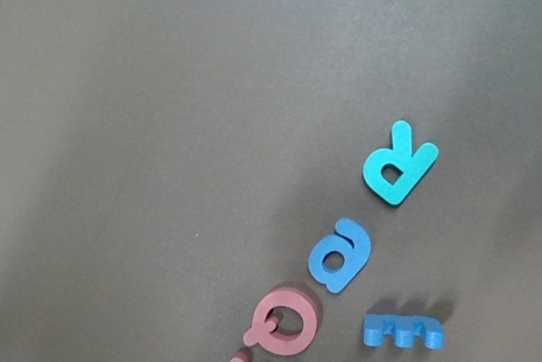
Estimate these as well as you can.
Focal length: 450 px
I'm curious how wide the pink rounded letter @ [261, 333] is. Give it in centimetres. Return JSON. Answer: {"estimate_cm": 3.1}
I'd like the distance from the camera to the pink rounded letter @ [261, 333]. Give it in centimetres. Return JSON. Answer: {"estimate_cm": 22.0}
